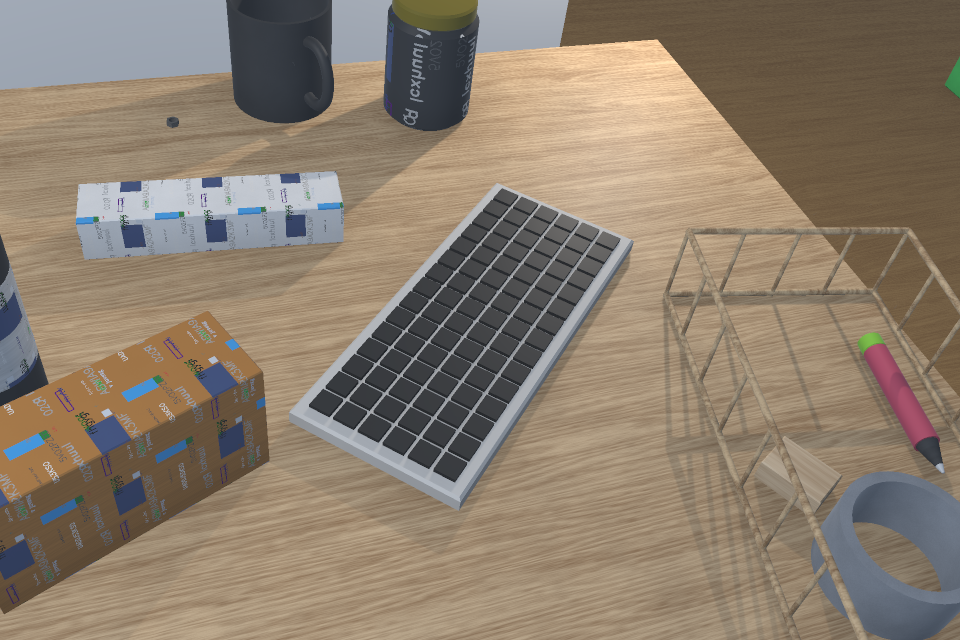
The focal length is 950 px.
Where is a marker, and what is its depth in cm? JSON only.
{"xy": [901, 398], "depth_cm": 69.6}
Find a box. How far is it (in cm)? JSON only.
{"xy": [208, 214], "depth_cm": 71.5}
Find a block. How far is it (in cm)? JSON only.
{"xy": [808, 471], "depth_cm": 63.6}
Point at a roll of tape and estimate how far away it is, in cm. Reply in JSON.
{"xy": [912, 520], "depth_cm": 61.9}
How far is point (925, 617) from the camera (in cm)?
55.4
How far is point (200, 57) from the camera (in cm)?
116.3
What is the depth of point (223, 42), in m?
1.16
